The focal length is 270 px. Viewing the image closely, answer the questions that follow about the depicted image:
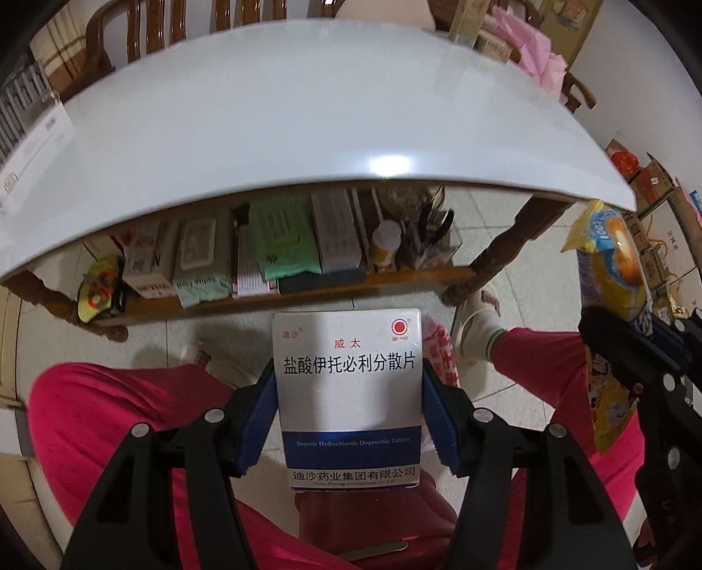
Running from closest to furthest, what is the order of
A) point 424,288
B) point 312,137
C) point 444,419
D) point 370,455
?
point 444,419, point 370,455, point 312,137, point 424,288

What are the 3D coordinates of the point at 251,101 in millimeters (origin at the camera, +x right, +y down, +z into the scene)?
(-72, -142, 151)

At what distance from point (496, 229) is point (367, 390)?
2.835 ft

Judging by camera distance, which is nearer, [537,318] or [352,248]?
[352,248]

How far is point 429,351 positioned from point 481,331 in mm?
184

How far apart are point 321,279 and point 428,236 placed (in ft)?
0.658

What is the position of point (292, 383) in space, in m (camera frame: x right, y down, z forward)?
(-0.023, 0.035, 0.102)

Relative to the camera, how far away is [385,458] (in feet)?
0.322

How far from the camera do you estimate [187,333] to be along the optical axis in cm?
58.6

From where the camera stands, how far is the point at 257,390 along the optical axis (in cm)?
9.0

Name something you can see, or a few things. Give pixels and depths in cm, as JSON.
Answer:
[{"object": "white table", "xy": [307, 145], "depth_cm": 13.6}]

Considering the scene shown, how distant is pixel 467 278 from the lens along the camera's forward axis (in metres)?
0.517

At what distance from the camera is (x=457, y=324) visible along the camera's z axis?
63.5 centimetres

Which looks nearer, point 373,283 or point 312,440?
point 312,440

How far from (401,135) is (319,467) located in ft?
0.614

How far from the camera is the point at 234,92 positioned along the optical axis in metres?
0.157

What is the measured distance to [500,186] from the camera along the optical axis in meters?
0.154

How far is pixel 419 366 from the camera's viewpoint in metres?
0.103
